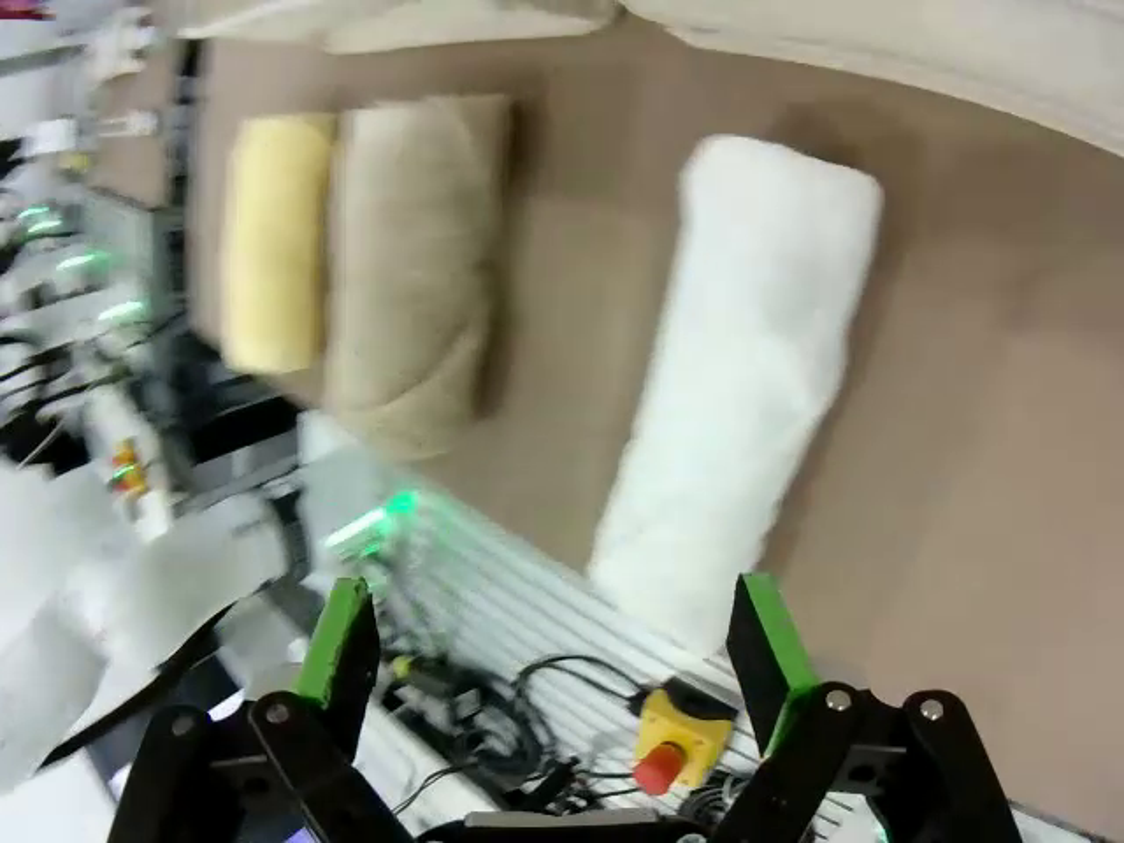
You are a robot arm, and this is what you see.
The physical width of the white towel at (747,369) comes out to 2.9 in.
